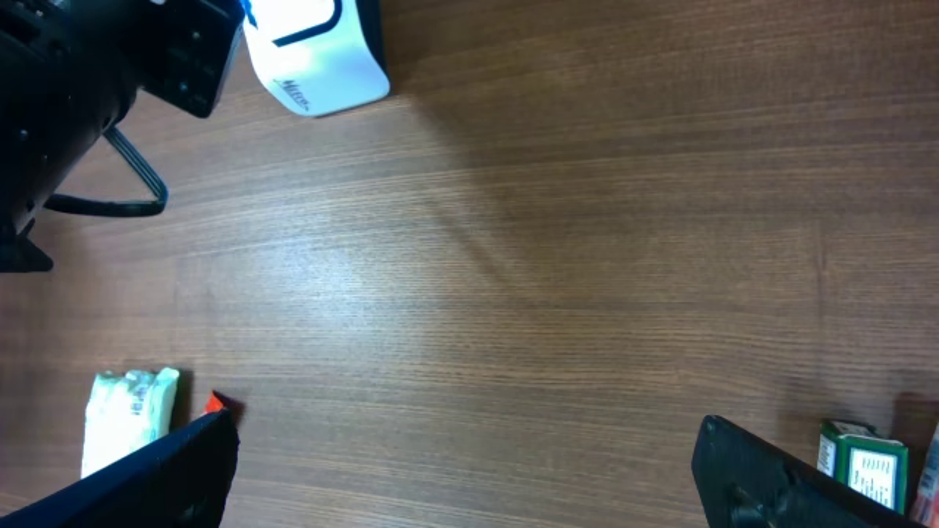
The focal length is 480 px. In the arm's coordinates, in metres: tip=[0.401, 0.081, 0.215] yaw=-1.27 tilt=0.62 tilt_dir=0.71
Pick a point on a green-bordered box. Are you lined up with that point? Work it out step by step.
Green-bordered box: at (861, 459)
Going straight down, the gripper lands at: (561, 363)
Offset right in the image: about 0.144 m
Offset up in the image: about -0.041 m
Image right, in the arm's axes = (cos(yaw), sin(yaw)) = (cos(-1.27), sin(-1.27)) = (0.296, -0.955)
Image up, in the arm's axes = (-sin(yaw), cos(yaw)) = (0.955, 0.296)
Move = offset right * image right + offset up * image up = 0.144 * (0.296, -0.955) + (-0.041) * (0.955, 0.296) = (0.003, -0.150) m
Target = tip + move = (0.401, 0.081) + (0.003, -0.150) = (0.404, -0.069) m
Length of the move = sqrt(0.003^2 + (-0.150)^2) = 0.150 m
Lined up (within 0.02 m)? 0.150 >= 0.02, so no
